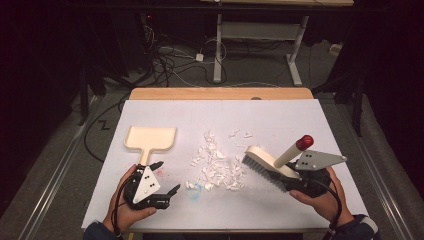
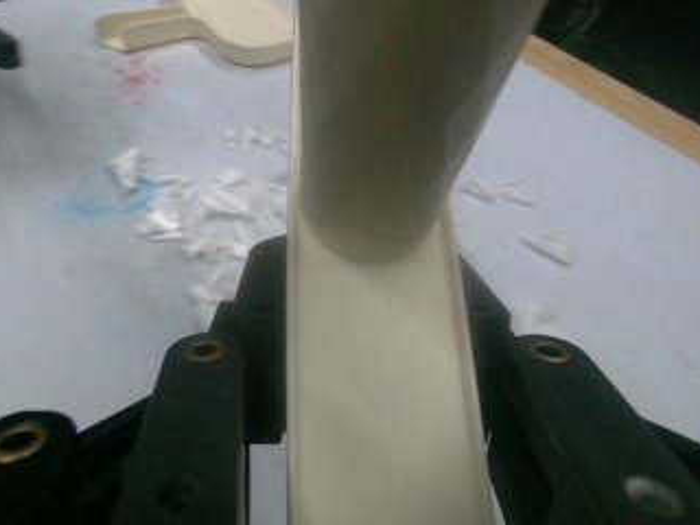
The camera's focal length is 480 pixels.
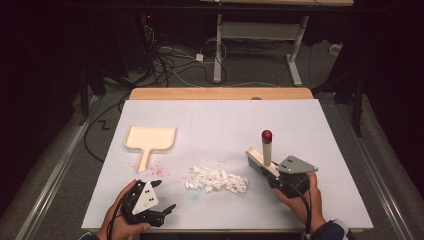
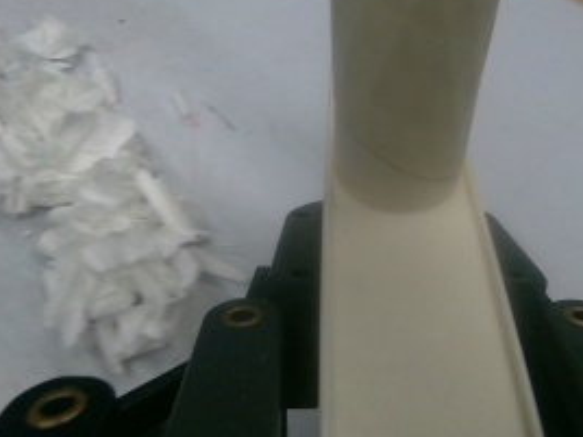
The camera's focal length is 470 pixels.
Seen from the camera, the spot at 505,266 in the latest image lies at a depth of 82 mm.
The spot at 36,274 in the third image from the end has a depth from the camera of 245 mm.
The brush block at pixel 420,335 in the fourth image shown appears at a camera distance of 71 mm.
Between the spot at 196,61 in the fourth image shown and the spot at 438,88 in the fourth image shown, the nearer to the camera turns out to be the spot at 438,88 in the fourth image shown.
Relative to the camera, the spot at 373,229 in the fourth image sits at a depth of 88 mm.
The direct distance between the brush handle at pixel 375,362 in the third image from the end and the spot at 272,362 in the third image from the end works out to 17 mm.
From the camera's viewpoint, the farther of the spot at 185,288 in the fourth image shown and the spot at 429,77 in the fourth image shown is the spot at 185,288 in the fourth image shown.
